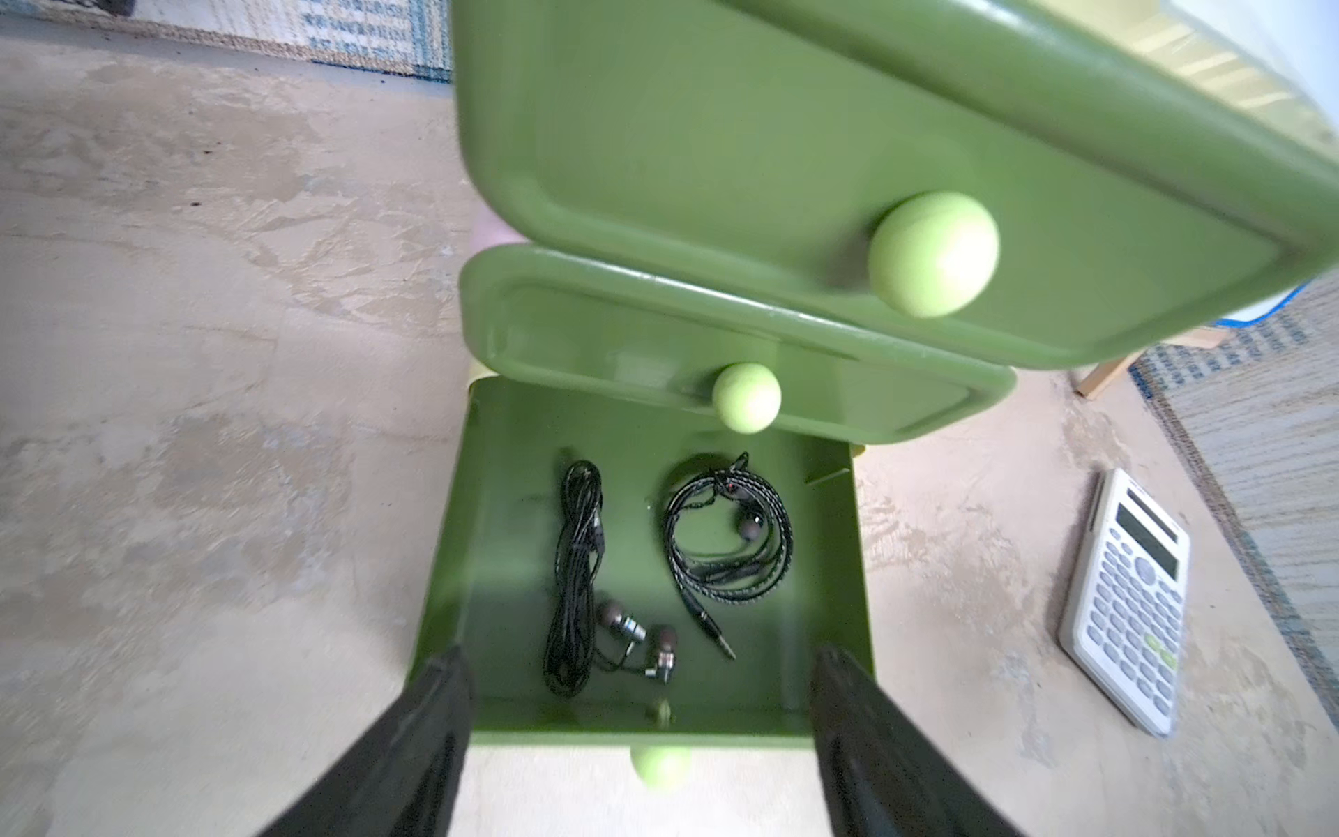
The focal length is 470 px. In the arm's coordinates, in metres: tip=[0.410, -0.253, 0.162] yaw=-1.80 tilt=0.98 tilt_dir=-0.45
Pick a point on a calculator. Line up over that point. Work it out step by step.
Calculator: at (1123, 626)
Where the gripper would land: (554, 669)
Error right in the picture: about 0.375 m
Error up in the picture: about 0.023 m
Picture right, in the arm's axes = (cos(yaw), sin(yaw)) = (cos(-1.80), sin(-1.80)) = (-0.227, -0.974)
Picture up, in the arm's axes = (-sin(yaw), cos(yaw)) = (0.974, -0.227)
Move = error right * picture right + error up * picture up = 0.375 * (-0.227, -0.974) + 0.023 * (0.974, -0.227) = (-0.063, -0.370) m
New position = tip + move = (0.410, -0.253) + (-0.063, -0.370) = (0.347, -0.623) m
Length of the move = sqrt((-0.063)^2 + (-0.370)^2) = 0.375 m
Lined up to begin with (within 0.02 m)? 0.375 >= 0.02, so no
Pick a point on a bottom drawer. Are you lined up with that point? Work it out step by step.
Bottom drawer: at (513, 553)
Where the gripper would land: (554, 669)
Error right in the picture: about -0.023 m
Error up in the picture: about 0.047 m
Picture right, in the arm's axes = (cos(yaw), sin(yaw)) = (cos(-1.80), sin(-1.80)) = (-0.227, -0.974)
Picture up, in the arm's axes = (-sin(yaw), cos(yaw)) = (0.974, -0.227)
Move = error right * picture right + error up * picture up = -0.023 * (-0.227, -0.974) + 0.047 * (0.974, -0.227) = (0.051, 0.012) m
New position = tip + move = (0.410, -0.253) + (0.051, 0.012) = (0.461, -0.241) m
Length of the move = sqrt(0.051^2 + 0.012^2) = 0.052 m
Lined up (within 0.02 m)? 0.052 >= 0.02, so no
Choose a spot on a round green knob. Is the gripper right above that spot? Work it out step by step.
Round green knob: at (936, 239)
Where the gripper would land: (554, 669)
Error right in the picture: about 0.040 m
Error up in the picture: about 0.069 m
Picture right, in the arm's axes = (cos(yaw), sin(yaw)) = (cos(-1.80), sin(-1.80)) = (-0.227, -0.974)
Picture up, in the arm's axes = (-sin(yaw), cos(yaw)) = (0.974, -0.227)
Move = error right * picture right + error up * picture up = 0.040 * (-0.227, -0.974) + 0.069 * (0.974, -0.227) = (0.058, -0.055) m
New position = tip + move = (0.410, -0.253) + (0.058, -0.055) = (0.468, -0.308) m
Length of the move = sqrt(0.058^2 + (-0.055)^2) = 0.080 m
Lined up (within 0.02 m)? 0.080 >= 0.02, so no
